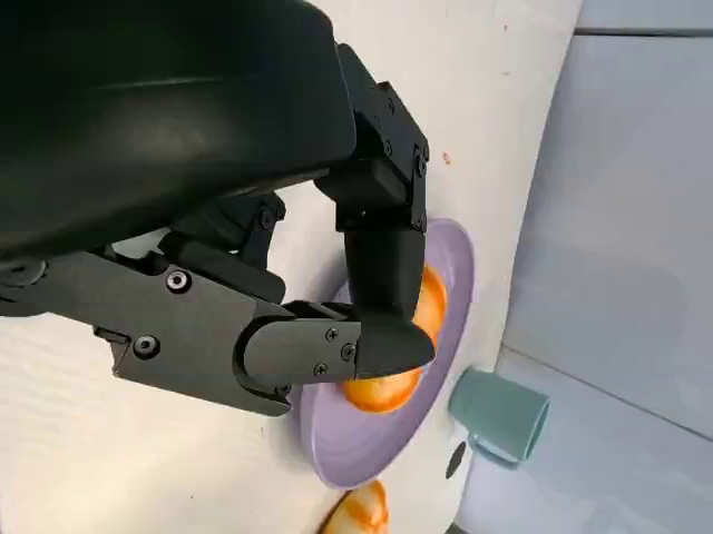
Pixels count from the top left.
How distant is the lavender plate located at x=368, y=456 from the surface at x=630, y=246 (m)?

0.365 meters.

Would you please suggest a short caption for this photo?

Robot gripper over a tabletop meal

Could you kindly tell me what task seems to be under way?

The gripper seems to be picking up or placing a bread-like item on a plate.

I want to know how far the surface at x=611, y=335 is from the camera. (Unit: m)

0.520 meters.

Which of the two, the surface at x=447, y=453 or the surface at x=194, y=456, is further from the camera?

The surface at x=447, y=453.

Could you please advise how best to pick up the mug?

Grasp it gently by the handle or around its body, keeping it steady as you lift.

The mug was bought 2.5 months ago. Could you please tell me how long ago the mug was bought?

The mug was bought 2.5 months ago.

From where the camera is, is the lavender plate located at x=368, y=456 the more distant one compared to the teal mug located at x=501, y=418? (Y/N)

N.

